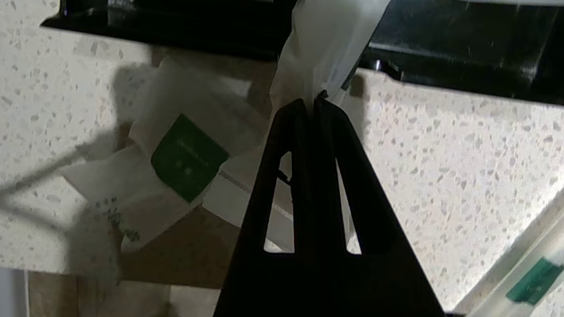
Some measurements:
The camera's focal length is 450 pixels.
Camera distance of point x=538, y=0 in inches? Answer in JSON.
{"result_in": 6.7}
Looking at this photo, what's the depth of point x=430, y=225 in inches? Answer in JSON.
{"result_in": 9.3}
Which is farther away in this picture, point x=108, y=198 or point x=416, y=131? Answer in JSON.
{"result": "point x=416, y=131"}
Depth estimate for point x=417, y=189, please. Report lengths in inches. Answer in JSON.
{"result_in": 9.0}
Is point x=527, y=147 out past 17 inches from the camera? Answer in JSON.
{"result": false}
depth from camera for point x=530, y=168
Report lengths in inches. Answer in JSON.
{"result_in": 8.9}
